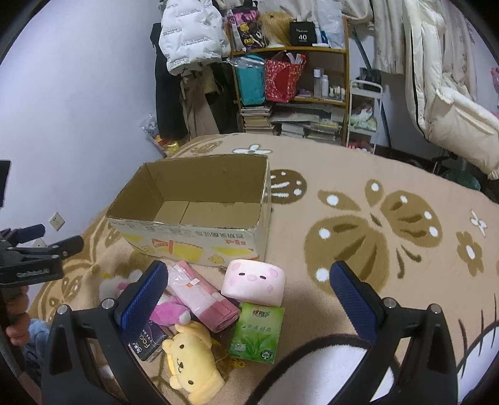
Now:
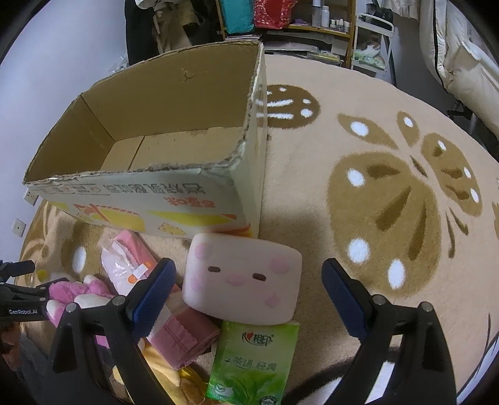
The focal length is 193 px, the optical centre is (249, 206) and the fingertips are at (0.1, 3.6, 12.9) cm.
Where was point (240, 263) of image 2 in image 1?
[254, 271]
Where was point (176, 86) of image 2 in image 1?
[218, 176]
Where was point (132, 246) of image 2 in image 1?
[187, 269]
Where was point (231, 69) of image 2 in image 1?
[251, 170]
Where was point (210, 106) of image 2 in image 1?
[237, 190]
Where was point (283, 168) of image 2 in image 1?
[280, 230]
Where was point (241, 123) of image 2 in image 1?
[255, 202]
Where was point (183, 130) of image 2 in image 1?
[217, 202]
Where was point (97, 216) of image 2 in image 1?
[165, 249]
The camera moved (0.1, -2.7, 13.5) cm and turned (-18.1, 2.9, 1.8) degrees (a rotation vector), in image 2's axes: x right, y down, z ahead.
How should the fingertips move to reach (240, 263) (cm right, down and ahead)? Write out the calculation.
In image 1: (254, 271)
Lens distortion: small
Without the rotation = (254, 271) rotated by (18.1, -2.9, -1.8) degrees = (245, 208)
Disparity in y = 208 - 263 = -55 px
Pixels from centre = 208 - 206 = 2 px
Depth = (focal length * move down - pixels from centre * move ahead) / disparity = (193 * (-2.7) - 2 * 13.5) / (-55) = (-521.1 - 27) / (-55) = -548.1 / (-55) = 10.0 cm
Right of the camera = (x - centre x) * depth / focal length = (240 - 249) * 10.0 / 193 = -0.5 cm
Down from the camera = (y - centre y) * depth / focal length = (263 - 206) * 10.0 / 193 = 3.0 cm
From the fingertips = (right, down, depth) - fingertips = (-0.5, 3.0, 10.0) - (0.1, 3.6, 12.9) = (-0.6, -0.6, -2.9) cm
If I closed now, would that point be between the fingertips? maybe
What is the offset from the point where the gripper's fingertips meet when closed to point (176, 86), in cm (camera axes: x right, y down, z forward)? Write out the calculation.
In image 1: (218, 176)
Lens distortion: too large to triangulate
Depth: about 16.9 cm
Right of the camera: about -7.9 cm
Down from the camera: about -13.0 cm
From the fingertips = (right, down, depth) - fingertips = (-7.9, -13.0, 16.9) - (0.1, 3.6, 12.9) = (-8.0, -16.6, 4.0) cm
If I closed now, would that point be between the fingertips? no
